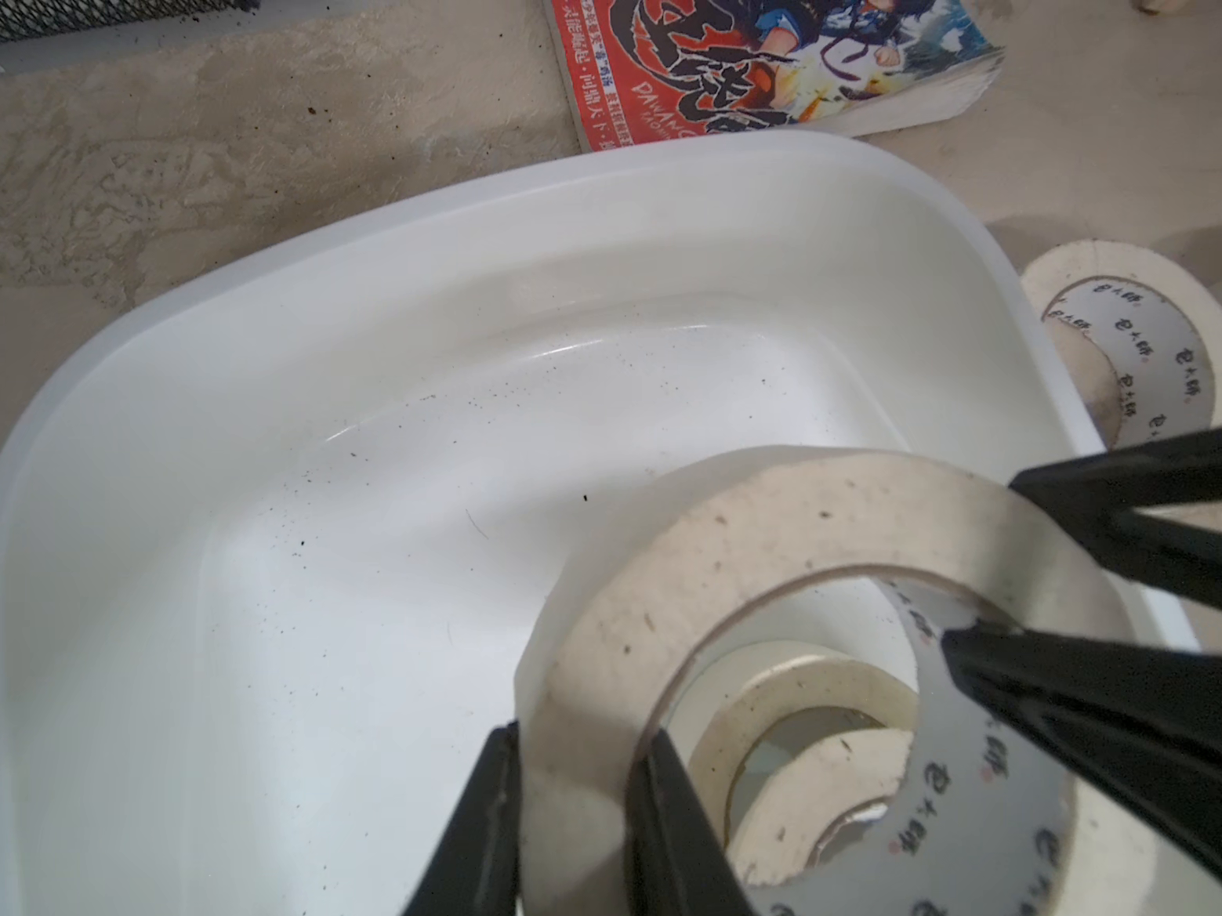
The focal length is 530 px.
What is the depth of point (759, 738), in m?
0.19
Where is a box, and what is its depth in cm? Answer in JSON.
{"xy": [342, 244], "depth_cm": 15.7}
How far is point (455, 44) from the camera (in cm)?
27.2
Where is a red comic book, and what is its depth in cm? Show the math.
Location: (750, 73)
Edge pixels: (563, 75), (995, 75)
Apparent size = 995 - 563 = 432 px
Physical size ~ 20.7 cm
Depth = focal length * physical size / apparent size = 530 * 20.7 / 432 = 25.4 cm
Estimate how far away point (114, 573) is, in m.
0.17
